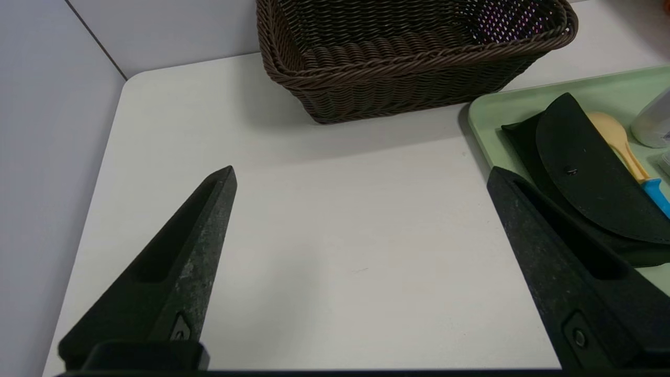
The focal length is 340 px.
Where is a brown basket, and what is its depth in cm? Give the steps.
Position in the image: (399, 75)
Endpoints: (263, 61), (533, 61)
Size in the image = 533 - 263 = 270 px
True size ~ 25.8 cm
Distance from the camera = focal length * true size / size in the image = 340 * 25.8 / 270 = 32.5 cm
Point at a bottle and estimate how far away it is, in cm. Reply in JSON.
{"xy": [650, 127], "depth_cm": 32.1}
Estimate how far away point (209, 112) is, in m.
0.427
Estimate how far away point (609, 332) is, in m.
0.066
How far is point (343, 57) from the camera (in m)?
0.439
